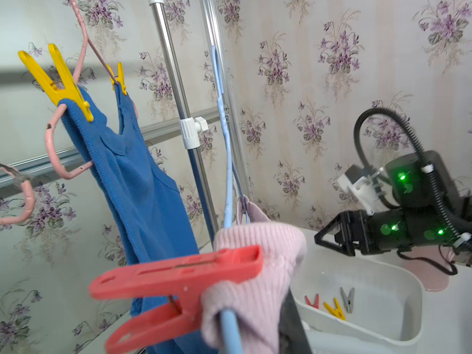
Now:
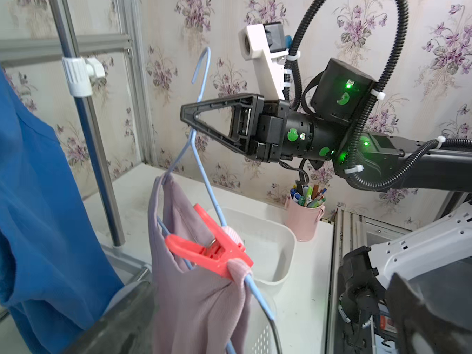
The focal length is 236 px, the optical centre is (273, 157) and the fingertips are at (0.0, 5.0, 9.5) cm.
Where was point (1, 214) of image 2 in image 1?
[134, 234]
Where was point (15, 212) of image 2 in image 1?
[145, 237]
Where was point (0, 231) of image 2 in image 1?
[133, 250]
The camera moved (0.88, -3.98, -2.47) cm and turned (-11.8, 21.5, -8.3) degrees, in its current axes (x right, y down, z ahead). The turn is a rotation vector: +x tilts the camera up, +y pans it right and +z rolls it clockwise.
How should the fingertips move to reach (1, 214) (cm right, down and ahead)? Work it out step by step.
Same point in image 1: (134, 234)
Lens distortion: small
Without the rotation = (134, 234) rotated by (11.8, -21.5, 8.3) degrees = (-28, 167)
Shift in y = 167 - 214 = -47 px
Pixels from centre = 167 - 157 = 10 px
Depth = (focal length · move down - pixels from centre · move ahead) / shift = (236 · (-3.98) - 10 · (-2.47)) / (-47) = (-939.28 - (-24.7)) / (-47) = -914.58 / (-47) = 19.5 cm
Right of the camera ≈ -22.5 cm
Down from the camera ≈ 4.4 cm
From the fingertips = (right, down, depth) - fingertips = (-22.5, 4.4, 19.5) - (0.0, 5.0, 9.5) = (-22.5, -0.6, 10.0) cm
If I closed now, would that point be between the fingertips? no
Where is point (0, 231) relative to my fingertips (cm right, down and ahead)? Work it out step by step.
Same point in image 1: (133, 250)
Lens distortion: small
Without the rotation = (133, 250) rotated by (11.8, -21.5, 8.3) degrees = (-29, 187)
Shift in y = 187 - 231 = -44 px
Pixels from centre = 187 - 157 = 30 px
Depth = (focal length · move down - pixels from centre · move ahead) / shift = (236 · (-3.98) - 30 · (-2.47)) / (-44) = (-939.28 - (-74.1)) / (-44) = -865.18 / (-44) = 19.7 cm
Right of the camera ≈ -22.8 cm
Down from the camera ≈ 5.8 cm
From the fingertips = (right, down, depth) - fingertips = (-22.8, 5.8, 19.7) - (0.0, 5.0, 9.5) = (-22.8, 0.8, 10.2) cm
If I closed now, would that point be between the fingertips? no
